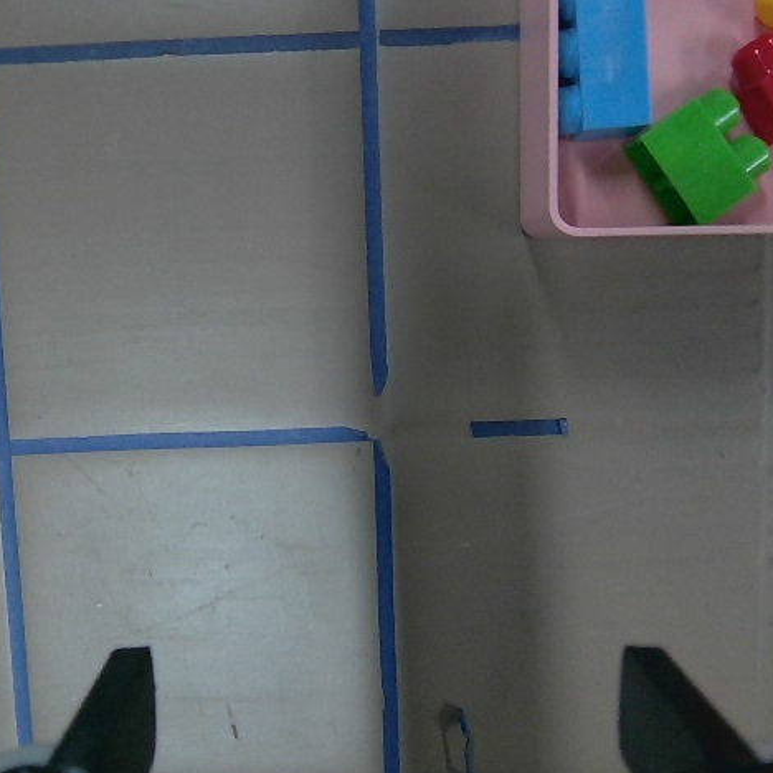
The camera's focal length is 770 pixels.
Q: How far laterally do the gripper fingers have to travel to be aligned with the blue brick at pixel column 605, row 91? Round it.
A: right: 14 cm
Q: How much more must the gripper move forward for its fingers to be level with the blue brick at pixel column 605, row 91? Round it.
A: approx. 29 cm
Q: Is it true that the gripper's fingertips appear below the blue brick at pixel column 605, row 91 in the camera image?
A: yes
